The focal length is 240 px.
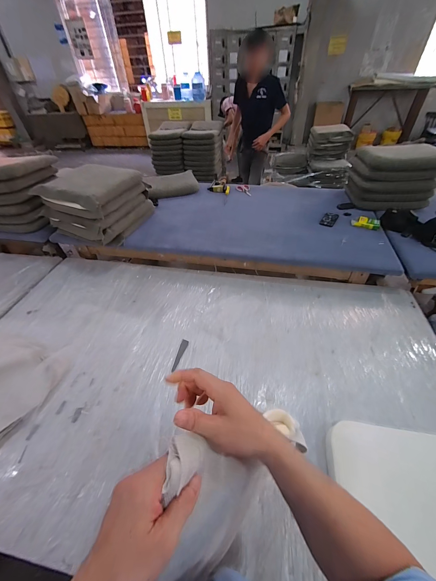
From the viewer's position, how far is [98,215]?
47.36 inches

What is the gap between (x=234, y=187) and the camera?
1.930 metres

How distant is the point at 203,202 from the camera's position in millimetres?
1801

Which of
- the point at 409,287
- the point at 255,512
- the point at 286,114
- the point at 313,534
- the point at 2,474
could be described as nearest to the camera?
the point at 313,534

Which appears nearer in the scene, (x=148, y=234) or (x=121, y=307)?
(x=121, y=307)

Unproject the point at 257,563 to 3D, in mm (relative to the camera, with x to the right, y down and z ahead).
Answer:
(97, 674, 599)

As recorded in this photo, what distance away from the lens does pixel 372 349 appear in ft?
3.322

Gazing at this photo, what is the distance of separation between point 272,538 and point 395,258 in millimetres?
1254

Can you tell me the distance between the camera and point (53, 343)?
41.97 inches

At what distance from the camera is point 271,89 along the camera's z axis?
77.21 inches

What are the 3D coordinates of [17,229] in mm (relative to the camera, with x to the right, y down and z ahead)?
(-1333, -409, 1614)

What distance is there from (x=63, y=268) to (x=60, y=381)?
77.7 cm

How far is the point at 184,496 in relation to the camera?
0.890 feet

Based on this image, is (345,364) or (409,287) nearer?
(345,364)

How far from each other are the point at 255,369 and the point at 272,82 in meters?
2.203

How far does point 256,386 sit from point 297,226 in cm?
104.3

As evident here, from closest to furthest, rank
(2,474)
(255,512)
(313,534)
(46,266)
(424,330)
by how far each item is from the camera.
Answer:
(313,534), (255,512), (2,474), (424,330), (46,266)

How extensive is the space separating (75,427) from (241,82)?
261.6 cm

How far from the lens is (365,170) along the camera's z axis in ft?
4.913

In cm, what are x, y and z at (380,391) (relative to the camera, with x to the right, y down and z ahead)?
(59.7, 37.0, 89.2)

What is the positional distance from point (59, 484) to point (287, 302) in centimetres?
108.0

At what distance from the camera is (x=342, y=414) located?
2.723ft

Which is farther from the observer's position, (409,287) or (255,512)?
(409,287)
